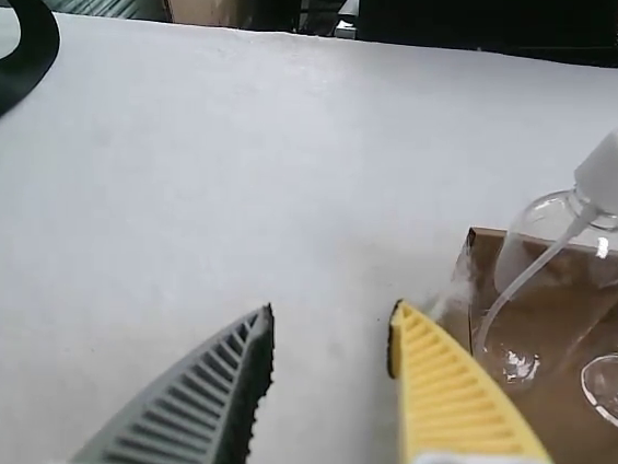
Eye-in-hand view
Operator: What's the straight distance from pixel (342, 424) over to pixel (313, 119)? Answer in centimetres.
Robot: 23.5
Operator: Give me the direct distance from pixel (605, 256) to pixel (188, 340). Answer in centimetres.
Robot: 19.2
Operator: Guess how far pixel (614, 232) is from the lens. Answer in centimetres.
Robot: 15.7
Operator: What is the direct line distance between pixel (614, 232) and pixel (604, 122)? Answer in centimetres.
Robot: 28.4
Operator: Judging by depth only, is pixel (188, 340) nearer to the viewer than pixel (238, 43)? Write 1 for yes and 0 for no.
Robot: 1
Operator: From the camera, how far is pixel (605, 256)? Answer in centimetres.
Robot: 16.3
